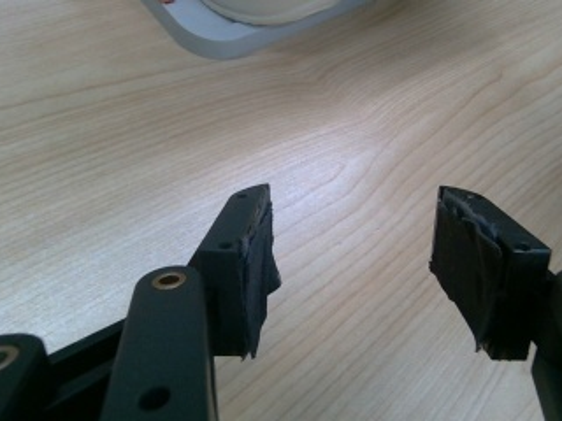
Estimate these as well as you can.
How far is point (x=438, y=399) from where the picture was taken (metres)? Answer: The depth is 0.153 m.
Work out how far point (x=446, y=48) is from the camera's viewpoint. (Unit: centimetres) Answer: It's roughly 24.8 cm from the lens.
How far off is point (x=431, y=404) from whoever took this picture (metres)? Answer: Looks like 0.151 m.
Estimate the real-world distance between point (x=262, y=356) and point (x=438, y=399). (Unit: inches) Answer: Close to 3.0 in.
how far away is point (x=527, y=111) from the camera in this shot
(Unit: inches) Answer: About 9.6 in from the camera.
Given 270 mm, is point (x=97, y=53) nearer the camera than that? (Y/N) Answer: Y.
